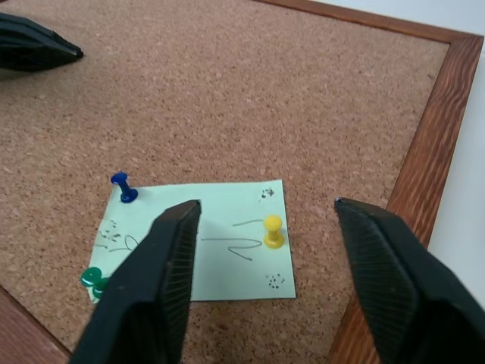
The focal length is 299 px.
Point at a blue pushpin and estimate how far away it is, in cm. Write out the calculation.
Position in the image: (123, 188)
Endpoints: (117, 173), (132, 201)
Size in pixels = √((132 - 117)² + (201 - 173)²) = 32 px
Physical size ≈ 1.4 cm
Depth = focal length × physical size / size in pixels = 299 × 1.4 / 32 = 13.1 cm
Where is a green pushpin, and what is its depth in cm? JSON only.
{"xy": [91, 279], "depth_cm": 9.7}
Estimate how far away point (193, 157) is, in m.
0.143
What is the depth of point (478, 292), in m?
0.108
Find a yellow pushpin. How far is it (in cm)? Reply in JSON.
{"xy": [271, 231], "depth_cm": 10.9}
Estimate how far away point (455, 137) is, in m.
0.144
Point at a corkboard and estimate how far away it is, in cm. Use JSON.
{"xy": [250, 98], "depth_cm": 17.0}
